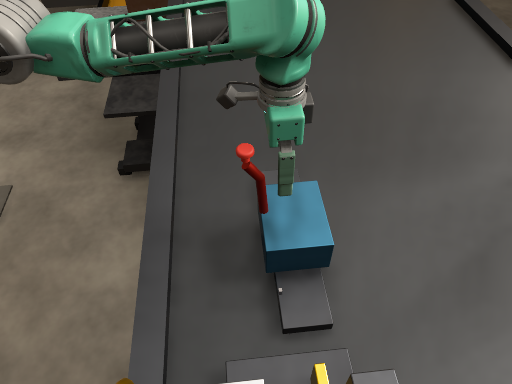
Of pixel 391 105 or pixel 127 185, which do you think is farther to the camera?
pixel 127 185

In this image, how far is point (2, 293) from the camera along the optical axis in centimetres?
158.9

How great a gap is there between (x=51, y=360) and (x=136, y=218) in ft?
2.152

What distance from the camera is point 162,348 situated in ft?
1.938

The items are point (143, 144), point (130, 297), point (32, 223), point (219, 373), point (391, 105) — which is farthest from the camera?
point (143, 144)

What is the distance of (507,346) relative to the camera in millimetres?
606

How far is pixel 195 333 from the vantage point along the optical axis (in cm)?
63.0

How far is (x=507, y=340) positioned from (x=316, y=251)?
0.322 metres

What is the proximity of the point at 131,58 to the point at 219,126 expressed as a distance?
46.8 centimetres

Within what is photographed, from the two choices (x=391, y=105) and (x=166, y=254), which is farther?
(x=391, y=105)

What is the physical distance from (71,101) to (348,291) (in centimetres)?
229.1

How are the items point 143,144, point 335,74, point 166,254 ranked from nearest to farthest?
point 166,254 → point 335,74 → point 143,144

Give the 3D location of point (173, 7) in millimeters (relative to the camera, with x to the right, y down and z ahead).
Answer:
(-100, -224, 479)

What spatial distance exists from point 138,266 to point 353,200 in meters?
1.138

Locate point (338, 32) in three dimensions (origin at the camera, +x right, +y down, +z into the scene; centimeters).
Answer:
(26.0, -50.3, 124.7)

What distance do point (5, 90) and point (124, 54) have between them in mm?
2513

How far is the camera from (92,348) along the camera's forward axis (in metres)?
1.437

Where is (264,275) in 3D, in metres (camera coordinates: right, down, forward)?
(0.015, 0.147, 0.694)

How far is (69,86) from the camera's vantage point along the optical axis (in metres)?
2.527

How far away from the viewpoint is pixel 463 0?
1.324m

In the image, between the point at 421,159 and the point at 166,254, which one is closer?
the point at 166,254

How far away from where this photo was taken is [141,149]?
1.993m

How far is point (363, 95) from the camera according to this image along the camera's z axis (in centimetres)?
102.9
